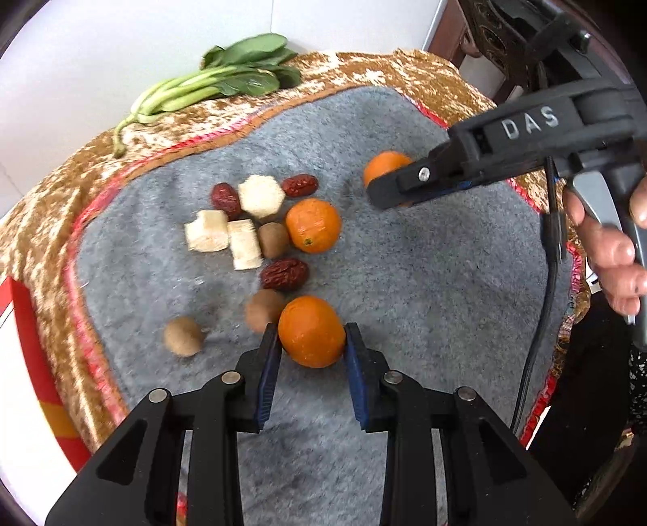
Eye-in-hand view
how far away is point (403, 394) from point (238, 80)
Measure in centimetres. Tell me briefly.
Approximately 29.9 cm.
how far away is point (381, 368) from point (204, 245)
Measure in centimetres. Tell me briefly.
Approximately 12.2 cm.
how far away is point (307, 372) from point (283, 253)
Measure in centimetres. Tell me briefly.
Approximately 7.3 cm.
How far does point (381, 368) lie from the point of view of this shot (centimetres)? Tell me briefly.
8.6 cm.
